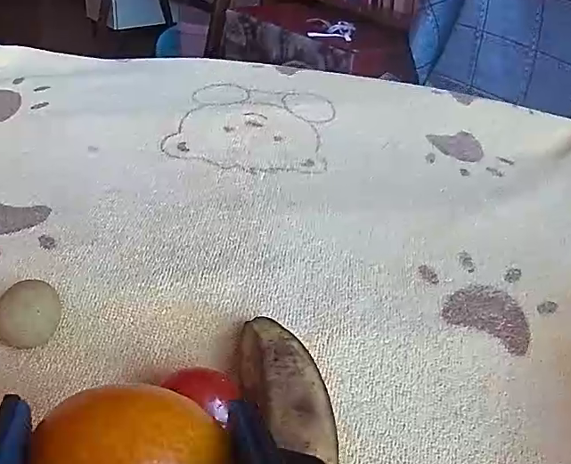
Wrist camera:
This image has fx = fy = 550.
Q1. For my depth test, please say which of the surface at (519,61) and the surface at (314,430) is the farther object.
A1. surface at (519,61)

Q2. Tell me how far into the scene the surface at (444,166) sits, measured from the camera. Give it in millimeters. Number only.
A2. 354

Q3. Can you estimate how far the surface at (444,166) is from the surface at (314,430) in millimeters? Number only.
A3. 238

